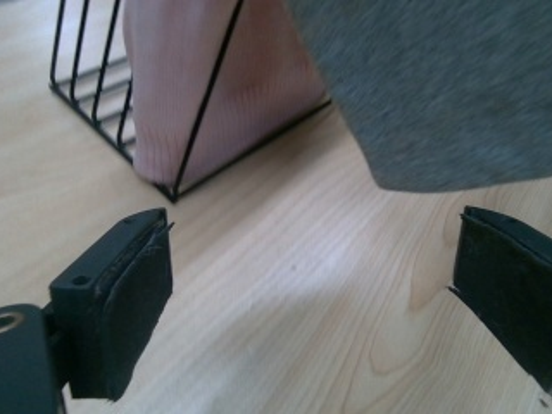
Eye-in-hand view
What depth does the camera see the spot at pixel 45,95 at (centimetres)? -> 28.6 centimetres
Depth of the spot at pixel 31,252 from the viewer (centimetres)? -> 20.2 centimetres
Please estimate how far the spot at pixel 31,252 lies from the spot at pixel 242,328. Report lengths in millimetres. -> 123 millimetres
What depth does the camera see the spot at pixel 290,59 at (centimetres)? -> 24.7 centimetres
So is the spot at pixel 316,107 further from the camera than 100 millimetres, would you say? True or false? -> true
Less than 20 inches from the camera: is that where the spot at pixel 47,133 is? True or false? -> true
